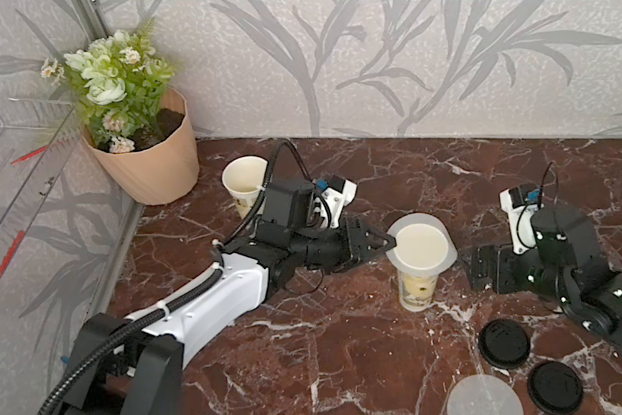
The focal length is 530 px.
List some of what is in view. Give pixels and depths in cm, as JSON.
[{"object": "right round leak-proof paper", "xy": [485, 413], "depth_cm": 84.7}, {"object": "potted white flower plant", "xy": [137, 124], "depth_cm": 103.8}]
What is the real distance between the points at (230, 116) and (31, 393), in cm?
65.2
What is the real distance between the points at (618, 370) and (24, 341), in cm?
97.6
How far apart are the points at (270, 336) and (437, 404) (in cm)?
30.8
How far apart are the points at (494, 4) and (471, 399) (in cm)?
71.8
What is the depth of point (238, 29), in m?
1.05
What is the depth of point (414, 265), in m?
0.82
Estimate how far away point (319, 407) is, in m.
0.85
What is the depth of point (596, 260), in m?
0.61
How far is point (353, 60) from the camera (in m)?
1.11
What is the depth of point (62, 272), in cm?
95.4
